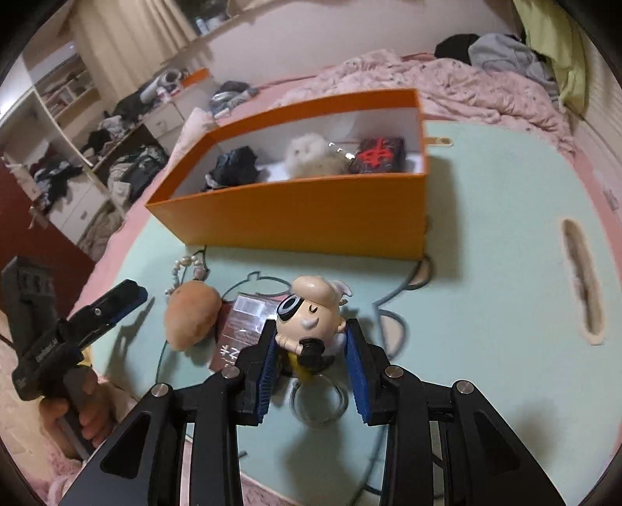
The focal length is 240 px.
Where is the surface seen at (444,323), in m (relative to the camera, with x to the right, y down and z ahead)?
(0.075, 0.033, 0.117)

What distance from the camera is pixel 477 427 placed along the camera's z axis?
4.7 centimetres

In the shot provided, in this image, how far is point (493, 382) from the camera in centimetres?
8.8

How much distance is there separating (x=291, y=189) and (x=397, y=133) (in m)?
0.133

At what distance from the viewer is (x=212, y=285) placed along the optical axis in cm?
19.2

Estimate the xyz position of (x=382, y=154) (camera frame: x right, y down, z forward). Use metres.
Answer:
(0.055, -0.084, 0.163)

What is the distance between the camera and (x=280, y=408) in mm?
122

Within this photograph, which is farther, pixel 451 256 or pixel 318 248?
pixel 318 248

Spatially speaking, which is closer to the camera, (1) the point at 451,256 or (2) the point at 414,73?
(1) the point at 451,256

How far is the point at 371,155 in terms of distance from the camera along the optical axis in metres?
0.166

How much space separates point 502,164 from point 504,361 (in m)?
0.177

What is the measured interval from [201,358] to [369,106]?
0.248 m

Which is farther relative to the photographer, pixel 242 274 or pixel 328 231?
pixel 242 274

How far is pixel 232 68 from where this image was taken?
42.99 inches

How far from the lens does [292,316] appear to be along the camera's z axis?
102mm

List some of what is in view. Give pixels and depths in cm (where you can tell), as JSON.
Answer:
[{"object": "black cloth", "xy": [233, 167], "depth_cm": 21.8}, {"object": "white fluffy toy", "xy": [307, 156], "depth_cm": 19.8}, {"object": "clear packet", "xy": [241, 327]}, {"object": "small cartoon figurine", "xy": [311, 308], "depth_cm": 10.3}, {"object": "black-and-red packet", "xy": [377, 156], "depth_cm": 16.3}, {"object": "plush", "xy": [191, 315], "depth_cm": 14.8}]

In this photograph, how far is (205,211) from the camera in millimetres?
163

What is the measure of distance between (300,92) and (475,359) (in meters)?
0.942
